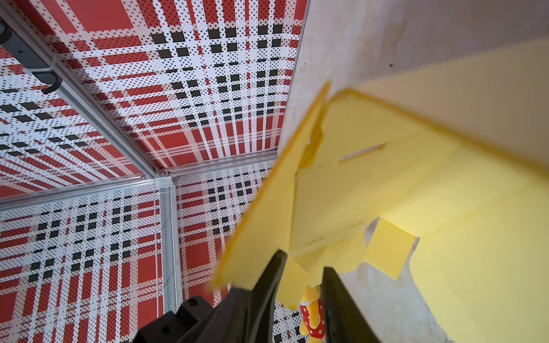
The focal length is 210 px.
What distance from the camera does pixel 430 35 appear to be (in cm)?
16.4

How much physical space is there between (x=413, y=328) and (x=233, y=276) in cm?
27.5

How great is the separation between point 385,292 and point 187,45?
20.95 inches

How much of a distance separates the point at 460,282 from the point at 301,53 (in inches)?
16.22

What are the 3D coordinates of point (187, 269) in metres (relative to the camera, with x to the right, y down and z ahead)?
(-0.287, 0.300, 0.714)

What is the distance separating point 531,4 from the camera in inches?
4.23

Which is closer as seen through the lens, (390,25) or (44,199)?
(390,25)

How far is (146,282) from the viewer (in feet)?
2.27

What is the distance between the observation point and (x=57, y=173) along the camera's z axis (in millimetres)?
653

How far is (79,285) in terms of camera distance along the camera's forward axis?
26.56 inches

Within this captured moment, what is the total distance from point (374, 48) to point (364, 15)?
42 millimetres

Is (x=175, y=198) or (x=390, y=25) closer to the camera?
(x=390, y=25)

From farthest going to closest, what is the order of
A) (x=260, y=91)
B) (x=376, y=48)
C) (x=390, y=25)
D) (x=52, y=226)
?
(x=52, y=226) > (x=260, y=91) > (x=376, y=48) > (x=390, y=25)

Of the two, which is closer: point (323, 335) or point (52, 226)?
point (323, 335)

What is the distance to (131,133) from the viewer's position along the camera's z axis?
0.59 metres

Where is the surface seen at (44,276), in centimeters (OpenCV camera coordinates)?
(-69.4, 29.6, 67.5)

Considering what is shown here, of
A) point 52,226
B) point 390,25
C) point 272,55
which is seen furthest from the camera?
point 52,226

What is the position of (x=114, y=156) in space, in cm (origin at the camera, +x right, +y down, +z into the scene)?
(-48.3, -4.3, 65.4)

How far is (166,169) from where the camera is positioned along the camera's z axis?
0.79 metres

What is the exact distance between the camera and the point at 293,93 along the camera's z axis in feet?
1.68

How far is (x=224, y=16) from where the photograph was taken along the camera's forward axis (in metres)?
0.40

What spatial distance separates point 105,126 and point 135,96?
97mm

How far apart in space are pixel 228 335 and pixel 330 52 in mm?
348
